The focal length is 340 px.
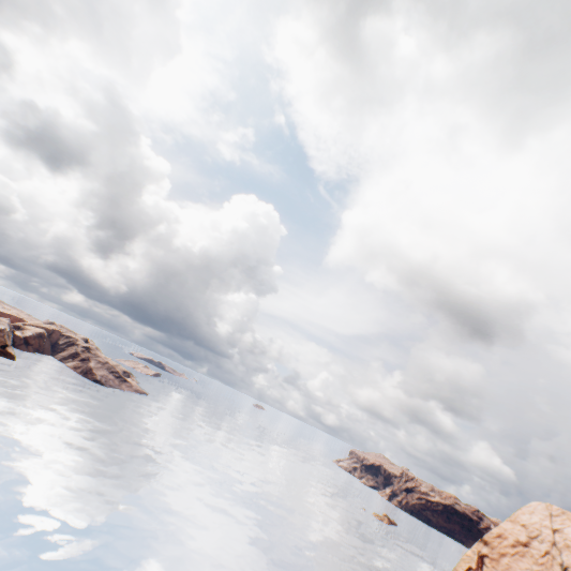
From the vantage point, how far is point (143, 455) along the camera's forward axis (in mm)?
72920

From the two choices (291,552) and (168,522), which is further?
(291,552)

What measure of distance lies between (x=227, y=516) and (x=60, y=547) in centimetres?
3216

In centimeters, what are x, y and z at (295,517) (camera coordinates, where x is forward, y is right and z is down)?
(7617, 242, 5432)

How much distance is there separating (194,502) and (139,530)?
57.0 ft

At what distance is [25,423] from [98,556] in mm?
37733

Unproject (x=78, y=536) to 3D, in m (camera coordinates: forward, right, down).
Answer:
(39.00, -23.80, 29.33)

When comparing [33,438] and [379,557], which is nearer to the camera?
[33,438]

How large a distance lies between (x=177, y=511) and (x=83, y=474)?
16.0 m

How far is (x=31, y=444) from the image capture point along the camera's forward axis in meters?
56.4

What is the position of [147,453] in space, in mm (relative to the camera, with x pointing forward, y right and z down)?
(75322, -30458, 38001)

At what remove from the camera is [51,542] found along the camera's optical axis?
36186 mm

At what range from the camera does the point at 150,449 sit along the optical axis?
3115 inches

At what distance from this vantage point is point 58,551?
35338 millimetres

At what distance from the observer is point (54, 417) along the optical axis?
2860 inches

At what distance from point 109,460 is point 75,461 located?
24.6ft

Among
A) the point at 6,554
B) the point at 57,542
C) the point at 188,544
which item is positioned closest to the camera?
the point at 6,554

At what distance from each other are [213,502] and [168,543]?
21081mm

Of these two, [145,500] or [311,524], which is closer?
[145,500]

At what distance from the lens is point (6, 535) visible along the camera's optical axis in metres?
34.6

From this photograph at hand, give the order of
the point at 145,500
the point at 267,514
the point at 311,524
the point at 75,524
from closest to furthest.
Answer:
the point at 75,524
the point at 145,500
the point at 267,514
the point at 311,524

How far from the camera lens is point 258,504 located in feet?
245

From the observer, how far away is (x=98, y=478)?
179 ft
